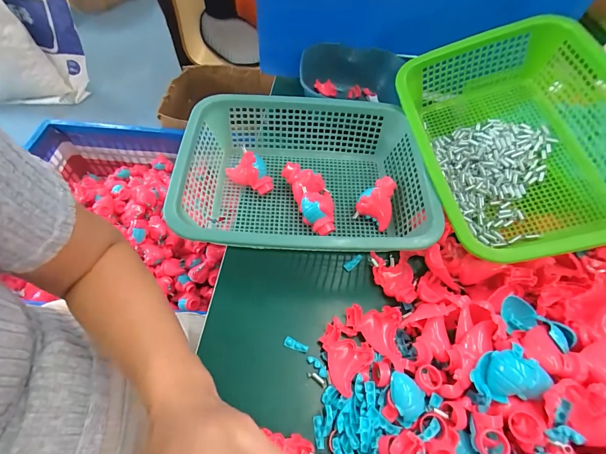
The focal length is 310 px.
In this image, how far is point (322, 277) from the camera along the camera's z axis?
448 mm

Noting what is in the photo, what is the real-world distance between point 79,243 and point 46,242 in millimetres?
41

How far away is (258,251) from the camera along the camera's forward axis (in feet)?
1.46

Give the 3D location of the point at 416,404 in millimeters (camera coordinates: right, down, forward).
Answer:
(116, 181, 316)

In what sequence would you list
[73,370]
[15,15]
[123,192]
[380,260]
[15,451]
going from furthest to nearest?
[15,15] > [123,192] > [380,260] > [73,370] > [15,451]

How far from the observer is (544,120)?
50.0cm

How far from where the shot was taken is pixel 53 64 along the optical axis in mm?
1608

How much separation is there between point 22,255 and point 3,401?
0.329 feet

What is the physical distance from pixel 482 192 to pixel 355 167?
0.20m

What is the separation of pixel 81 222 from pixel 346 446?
1.115ft

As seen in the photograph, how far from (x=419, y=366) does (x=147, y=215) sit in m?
0.80

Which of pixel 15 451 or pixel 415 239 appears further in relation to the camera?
pixel 415 239

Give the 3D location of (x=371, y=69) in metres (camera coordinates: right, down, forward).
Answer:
(0.146, -0.338, 0.666)

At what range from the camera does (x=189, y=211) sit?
1.358 feet

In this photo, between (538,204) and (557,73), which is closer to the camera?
(538,204)

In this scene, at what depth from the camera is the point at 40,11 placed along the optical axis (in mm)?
1491

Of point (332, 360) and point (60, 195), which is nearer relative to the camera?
point (60, 195)

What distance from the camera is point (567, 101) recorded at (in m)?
0.55

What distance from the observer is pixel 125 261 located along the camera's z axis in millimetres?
317

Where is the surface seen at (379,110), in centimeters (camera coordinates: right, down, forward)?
(12.3, -18.9, 49.9)

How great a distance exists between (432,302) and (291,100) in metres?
0.36

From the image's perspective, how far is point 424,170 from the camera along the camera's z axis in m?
0.44

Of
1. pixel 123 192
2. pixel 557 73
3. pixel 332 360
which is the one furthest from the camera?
pixel 123 192
